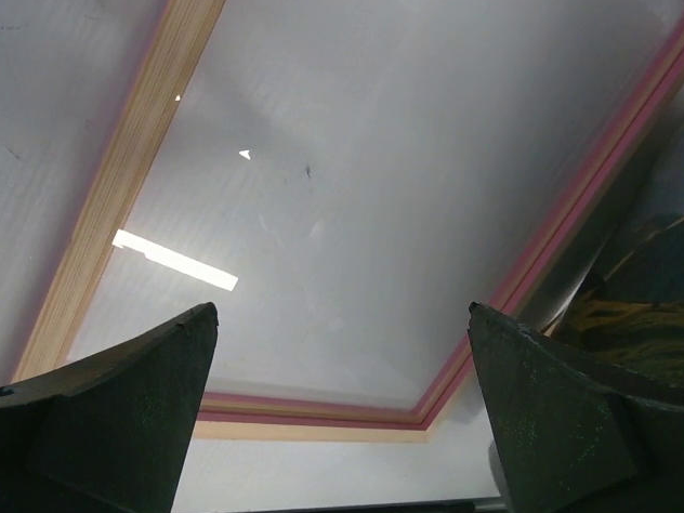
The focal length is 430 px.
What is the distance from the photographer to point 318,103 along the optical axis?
213 mm

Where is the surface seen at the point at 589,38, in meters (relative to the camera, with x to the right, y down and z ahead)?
(0.162, -0.143, 0.276)

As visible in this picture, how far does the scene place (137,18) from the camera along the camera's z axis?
0.543 ft

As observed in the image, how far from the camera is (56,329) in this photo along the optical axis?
20.4 centimetres

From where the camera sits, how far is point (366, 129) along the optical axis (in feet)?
0.763

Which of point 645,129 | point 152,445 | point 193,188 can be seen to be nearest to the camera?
point 152,445

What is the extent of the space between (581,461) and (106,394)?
9.1 centimetres

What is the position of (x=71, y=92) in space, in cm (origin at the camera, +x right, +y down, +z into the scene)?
(-10.6, -6.4, 16.6)

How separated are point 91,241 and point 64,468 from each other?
5.69 inches

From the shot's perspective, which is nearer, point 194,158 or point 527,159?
point 194,158

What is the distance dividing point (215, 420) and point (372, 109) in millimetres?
207

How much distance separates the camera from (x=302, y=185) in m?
0.231

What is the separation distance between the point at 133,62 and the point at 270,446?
26.8 cm

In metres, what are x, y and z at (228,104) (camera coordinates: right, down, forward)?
(-0.052, -0.069, 0.195)

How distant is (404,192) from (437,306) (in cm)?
11.2

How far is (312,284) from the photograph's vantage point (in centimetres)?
26.6

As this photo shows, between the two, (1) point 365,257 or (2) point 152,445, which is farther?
(1) point 365,257

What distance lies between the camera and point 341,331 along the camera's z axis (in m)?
0.298

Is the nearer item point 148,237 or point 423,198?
point 148,237

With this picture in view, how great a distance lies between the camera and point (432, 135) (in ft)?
0.836

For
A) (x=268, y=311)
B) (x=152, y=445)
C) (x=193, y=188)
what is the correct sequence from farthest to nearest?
(x=268, y=311)
(x=193, y=188)
(x=152, y=445)

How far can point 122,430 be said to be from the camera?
3.43 inches

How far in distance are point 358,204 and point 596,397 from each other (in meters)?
0.194
